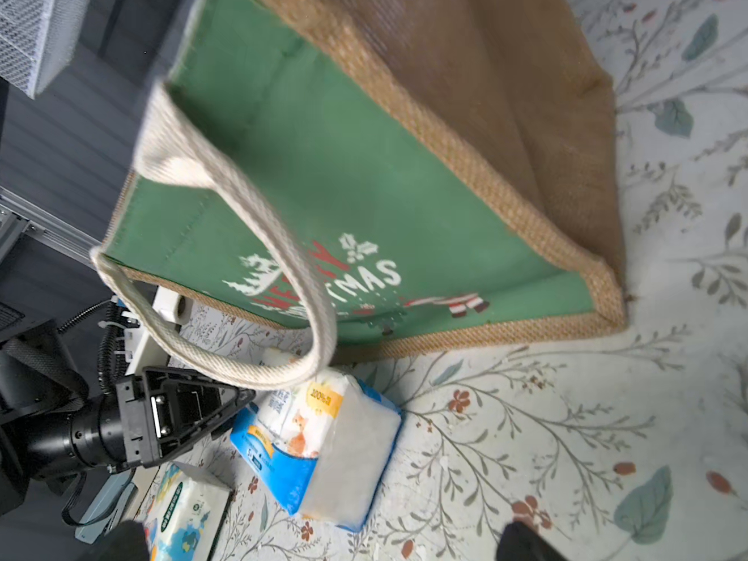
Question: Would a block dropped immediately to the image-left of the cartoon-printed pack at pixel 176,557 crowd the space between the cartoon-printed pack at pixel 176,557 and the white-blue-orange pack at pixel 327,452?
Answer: No.

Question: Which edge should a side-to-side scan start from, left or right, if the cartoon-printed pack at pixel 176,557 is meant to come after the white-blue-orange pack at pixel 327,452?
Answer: Right.

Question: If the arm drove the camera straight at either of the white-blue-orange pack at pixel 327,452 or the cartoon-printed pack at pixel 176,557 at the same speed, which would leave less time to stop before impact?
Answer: The white-blue-orange pack.

